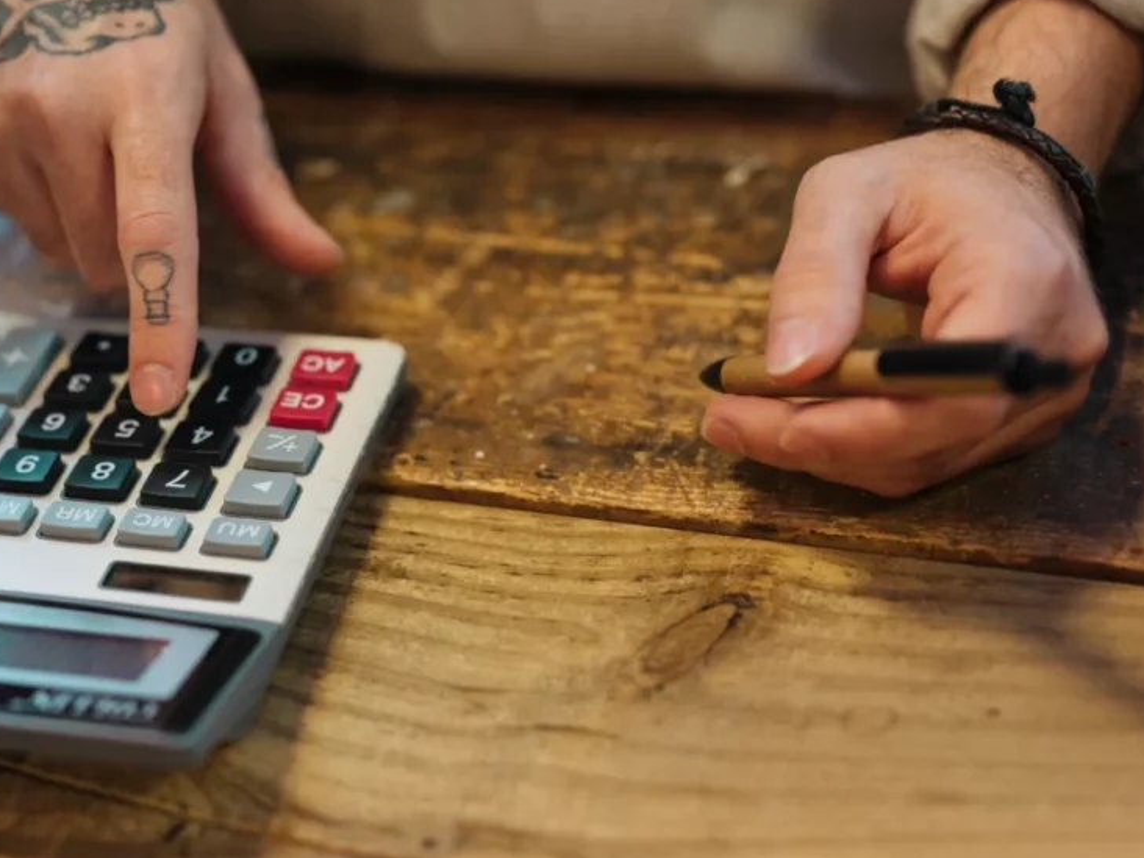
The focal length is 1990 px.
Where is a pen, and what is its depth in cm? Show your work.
Location: (902, 371)
Opposite edges: (700, 377), (1069, 368)
Size in the image = sqrt((1069 - 700)^2 + (377 - 368)^2) = 369 px
Physical size: about 8.9 cm
Depth = focal length * physical size / size in the image = 1990 * 8.9 / 369 = 48.0 cm
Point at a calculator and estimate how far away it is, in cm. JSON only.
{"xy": [41, 544], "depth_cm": 54.4}
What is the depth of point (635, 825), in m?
0.483
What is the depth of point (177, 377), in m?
0.582
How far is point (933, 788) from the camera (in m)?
0.483
